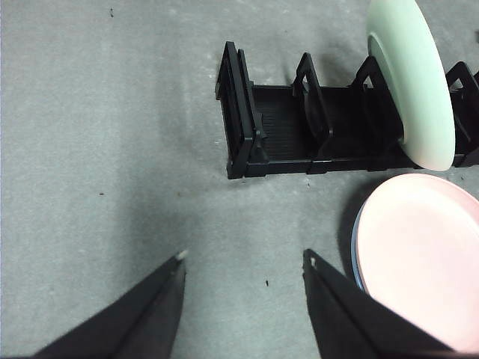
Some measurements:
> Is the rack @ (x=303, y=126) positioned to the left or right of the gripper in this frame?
right
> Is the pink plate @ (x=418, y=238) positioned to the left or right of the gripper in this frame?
right
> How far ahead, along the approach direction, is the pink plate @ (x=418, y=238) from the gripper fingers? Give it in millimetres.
228
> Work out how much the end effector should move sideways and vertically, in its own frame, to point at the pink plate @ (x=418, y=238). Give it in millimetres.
right by 191, down by 124
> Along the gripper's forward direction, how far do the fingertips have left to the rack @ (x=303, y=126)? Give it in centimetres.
29.8
